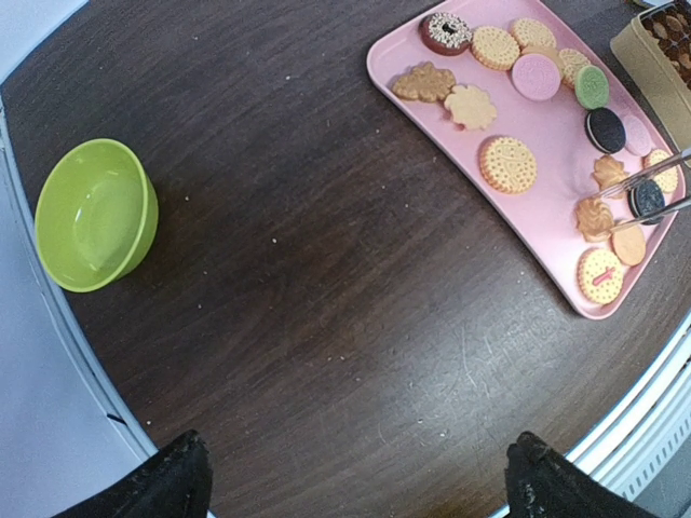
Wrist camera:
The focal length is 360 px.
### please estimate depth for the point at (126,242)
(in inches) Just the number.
10.0

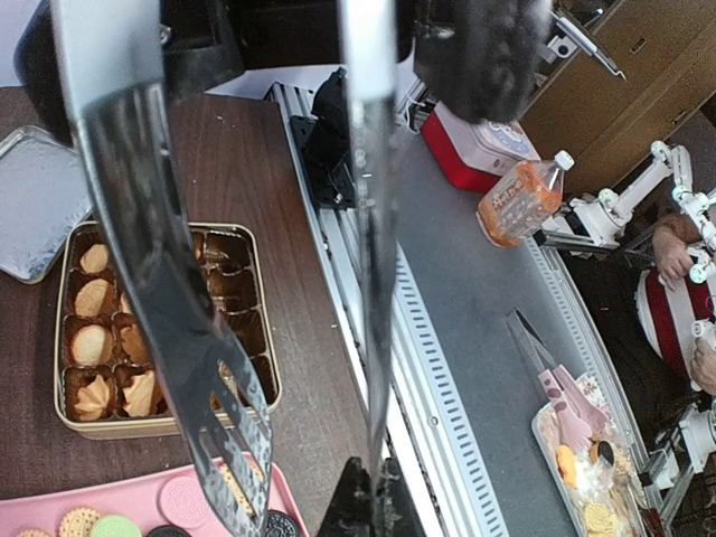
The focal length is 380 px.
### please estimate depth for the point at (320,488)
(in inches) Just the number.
12.2

